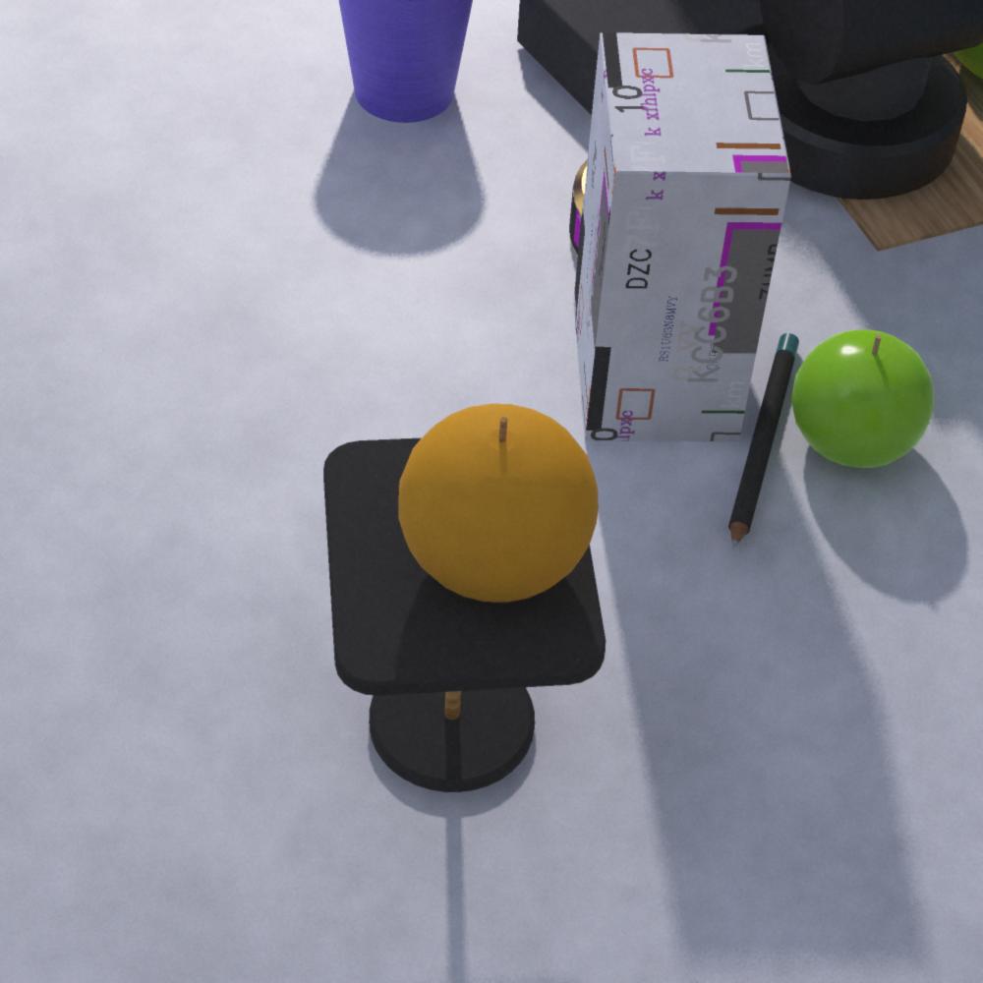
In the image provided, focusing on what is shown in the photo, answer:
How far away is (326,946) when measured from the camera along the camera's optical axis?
0.769m

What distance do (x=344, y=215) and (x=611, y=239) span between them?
0.743ft

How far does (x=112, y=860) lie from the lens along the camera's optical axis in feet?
2.590

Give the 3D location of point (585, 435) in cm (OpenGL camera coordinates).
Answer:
(4.3, 2.5, -94.0)

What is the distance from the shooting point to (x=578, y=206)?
3.285 ft

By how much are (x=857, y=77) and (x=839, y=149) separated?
0.036 meters

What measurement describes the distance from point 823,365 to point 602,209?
0.124 m

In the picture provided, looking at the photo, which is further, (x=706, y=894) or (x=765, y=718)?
(x=765, y=718)

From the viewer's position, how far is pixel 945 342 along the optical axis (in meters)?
0.995

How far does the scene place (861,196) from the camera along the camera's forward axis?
105.1 centimetres

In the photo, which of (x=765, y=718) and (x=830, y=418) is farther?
(x=830, y=418)

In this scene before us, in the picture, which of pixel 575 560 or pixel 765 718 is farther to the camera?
pixel 765 718

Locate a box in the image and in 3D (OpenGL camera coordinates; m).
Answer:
[676,234], at (0.076, 0.106, -0.849)

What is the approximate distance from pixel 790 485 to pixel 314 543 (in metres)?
0.216

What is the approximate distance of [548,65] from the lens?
1112 mm

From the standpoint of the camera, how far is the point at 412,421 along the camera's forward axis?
946 millimetres

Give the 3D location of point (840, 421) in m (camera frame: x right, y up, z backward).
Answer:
(0.152, 0.031, -0.902)

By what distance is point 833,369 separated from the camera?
0.905 metres
